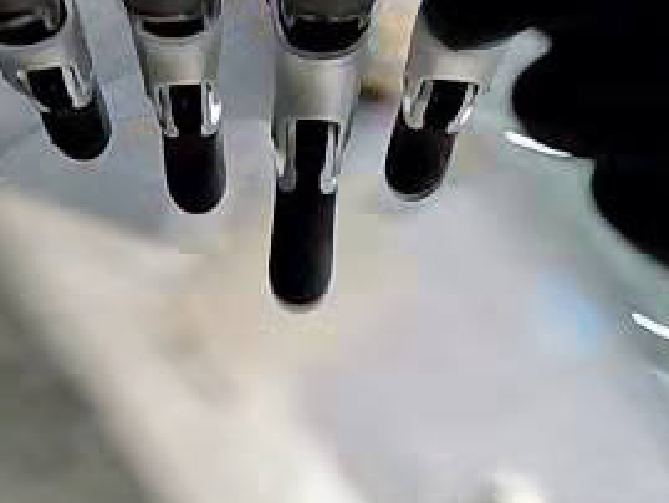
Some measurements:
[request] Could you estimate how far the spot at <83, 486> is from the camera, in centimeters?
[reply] about 25.8 centimeters
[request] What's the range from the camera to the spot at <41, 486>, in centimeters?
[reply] about 25.8 centimeters
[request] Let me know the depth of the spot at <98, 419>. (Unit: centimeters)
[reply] about 26.0 centimeters
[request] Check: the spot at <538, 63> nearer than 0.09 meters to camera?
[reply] nope
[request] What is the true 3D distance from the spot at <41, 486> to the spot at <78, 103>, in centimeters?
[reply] about 14.2 centimeters
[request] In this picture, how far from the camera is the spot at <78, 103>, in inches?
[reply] about 7.3 inches
